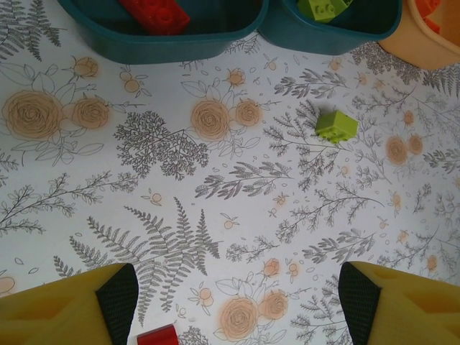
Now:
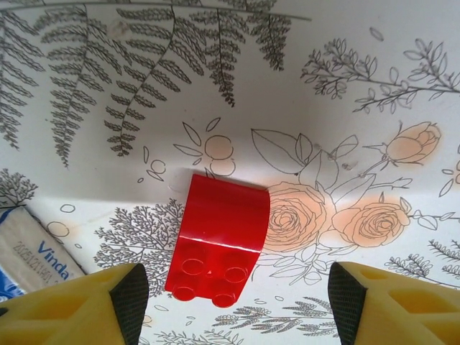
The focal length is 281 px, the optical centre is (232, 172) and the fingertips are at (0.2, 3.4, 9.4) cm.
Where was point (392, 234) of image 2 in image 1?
[285, 307]
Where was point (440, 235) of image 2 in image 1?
[302, 300]
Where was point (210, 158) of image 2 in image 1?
[203, 299]
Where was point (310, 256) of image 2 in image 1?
[257, 334]
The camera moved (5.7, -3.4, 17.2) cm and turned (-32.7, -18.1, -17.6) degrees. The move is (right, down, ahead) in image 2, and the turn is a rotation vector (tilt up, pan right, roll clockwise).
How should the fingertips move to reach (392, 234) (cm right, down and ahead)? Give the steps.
In image 1: (285, 307)
Lens distortion: small
With the camera's turn undone = (285, 307) rotated by (32.7, 18.1, 17.6) degrees = (355, 166)
Parallax in y = 166 - 234 = -68 px
Pixels from centre = 166 - 172 = -6 px
Depth = (focal length * move down - pixels from centre * move ahead) / parallax = (281 * (-3.4) - (-6) * 17.2) / (-68) = (-955.4 - (-103.2)) / (-68) = -852.2 / (-68) = 12.5 cm
Right of the camera = (x - centre x) * depth / focal length = (392 - 232) * 12.5 / 281 = 7.1 cm
Down from the camera = (y - centre y) * depth / focal length = (234 - 172) * 12.5 / 281 = 2.8 cm
From the fingertips = (right, down, depth) - fingertips = (7.1, 2.8, 12.5) - (0.2, 3.4, 9.4) = (6.9, -0.6, 3.1) cm
Would closing now pinch that exact spot? no
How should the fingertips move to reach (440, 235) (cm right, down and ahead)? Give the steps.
In image 1: (302, 300)
Lens distortion: small
With the camera's turn undone = (302, 300) rotated by (32.7, 18.1, 17.6) degrees = (375, 166)
Parallax in y = 166 - 235 = -69 px
Pixels from centre = 166 - 172 = -6 px
Depth = (focal length * move down - pixels from centre * move ahead) / parallax = (281 * (-3.4) - (-6) * 17.2) / (-69) = (-955.4 - (-103.2)) / (-69) = -852.2 / (-69) = 12.4 cm
Right of the camera = (x - centre x) * depth / focal length = (440 - 232) * 12.4 / 281 = 9.2 cm
Down from the camera = (y - centre y) * depth / focal length = (235 - 172) * 12.4 / 281 = 2.8 cm
From the fingertips = (right, down, depth) - fingertips = (9.2, 2.8, 12.4) - (0.2, 3.4, 9.4) = (9.0, -0.6, 3.0) cm
Would closing now pinch that exact spot? no
